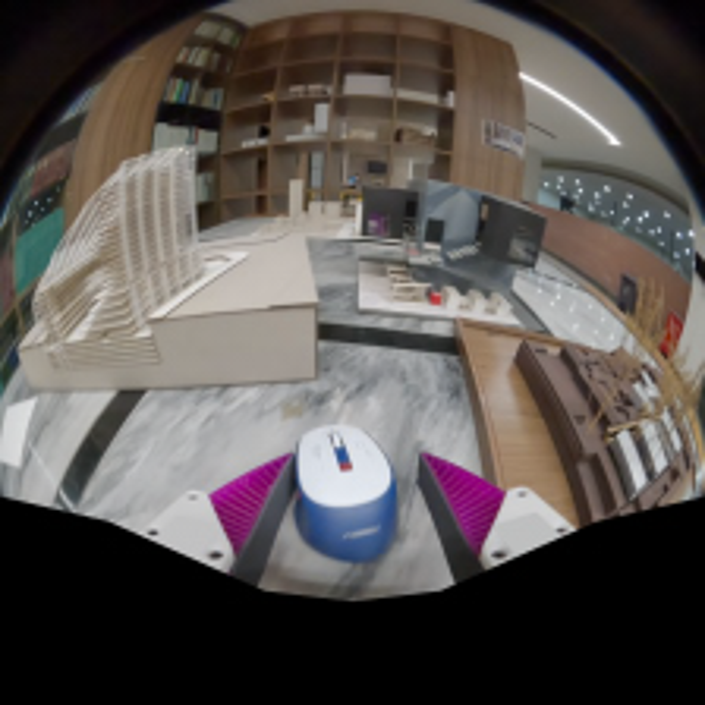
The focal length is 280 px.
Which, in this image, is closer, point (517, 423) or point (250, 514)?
point (250, 514)

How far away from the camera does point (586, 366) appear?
0.878ft

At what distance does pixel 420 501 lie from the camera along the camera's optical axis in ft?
0.59

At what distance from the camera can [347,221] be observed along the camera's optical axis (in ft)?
3.79

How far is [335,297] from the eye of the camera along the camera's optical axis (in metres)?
0.46

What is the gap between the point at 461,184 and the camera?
196.2 centimetres

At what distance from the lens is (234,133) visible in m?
1.93

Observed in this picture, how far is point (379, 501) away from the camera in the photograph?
0.13 meters

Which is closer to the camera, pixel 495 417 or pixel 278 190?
pixel 495 417

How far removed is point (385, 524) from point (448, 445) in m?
0.12

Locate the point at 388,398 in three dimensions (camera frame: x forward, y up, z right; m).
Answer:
(0.272, -0.046, 0.036)

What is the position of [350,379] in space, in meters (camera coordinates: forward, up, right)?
(0.292, -0.029, -0.002)

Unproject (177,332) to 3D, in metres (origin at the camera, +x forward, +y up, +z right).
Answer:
(0.219, 0.018, -0.164)

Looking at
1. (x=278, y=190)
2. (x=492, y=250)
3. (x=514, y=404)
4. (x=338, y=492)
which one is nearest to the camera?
(x=338, y=492)

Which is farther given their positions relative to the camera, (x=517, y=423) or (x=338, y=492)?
(x=517, y=423)

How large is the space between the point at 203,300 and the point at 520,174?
2.80 metres

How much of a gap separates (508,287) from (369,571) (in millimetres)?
489

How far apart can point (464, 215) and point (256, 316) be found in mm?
361

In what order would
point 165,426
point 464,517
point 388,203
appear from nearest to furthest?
point 464,517, point 165,426, point 388,203

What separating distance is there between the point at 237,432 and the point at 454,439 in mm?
195

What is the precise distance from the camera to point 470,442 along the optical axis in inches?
8.99

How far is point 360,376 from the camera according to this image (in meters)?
0.30

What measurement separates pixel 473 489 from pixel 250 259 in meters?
0.37
